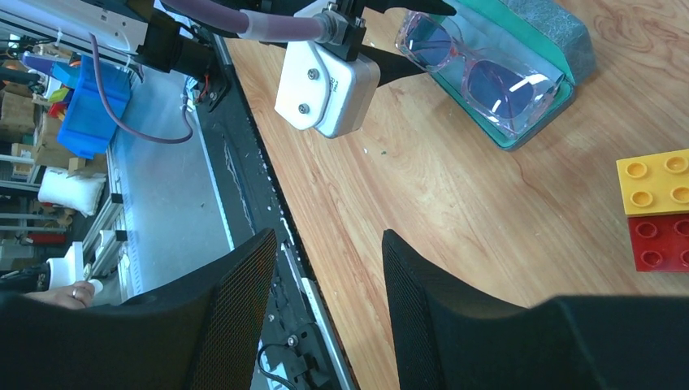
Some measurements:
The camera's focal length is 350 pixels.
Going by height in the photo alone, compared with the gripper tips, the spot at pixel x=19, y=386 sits lower.
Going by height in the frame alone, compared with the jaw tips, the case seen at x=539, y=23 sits higher.
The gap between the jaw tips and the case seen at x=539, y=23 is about 185 millimetres.
